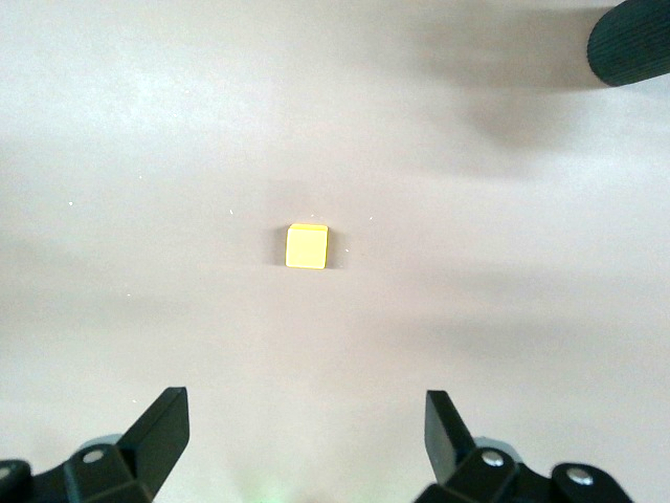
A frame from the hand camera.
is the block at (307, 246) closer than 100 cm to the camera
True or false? True.
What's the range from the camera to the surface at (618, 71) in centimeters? Approximately 48.0 cm.
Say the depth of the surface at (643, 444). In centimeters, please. Approximately 63.8 cm.
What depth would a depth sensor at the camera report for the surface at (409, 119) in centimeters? Approximately 53.3 cm.
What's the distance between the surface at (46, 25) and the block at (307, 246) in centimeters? Approximately 43.1 cm.
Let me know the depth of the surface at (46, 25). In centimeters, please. Approximately 50.7 cm.
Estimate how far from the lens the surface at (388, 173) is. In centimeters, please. Approximately 54.7 cm.
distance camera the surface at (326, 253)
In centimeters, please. Approximately 57.1 cm.
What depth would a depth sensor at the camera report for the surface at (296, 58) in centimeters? Approximately 51.6 cm.
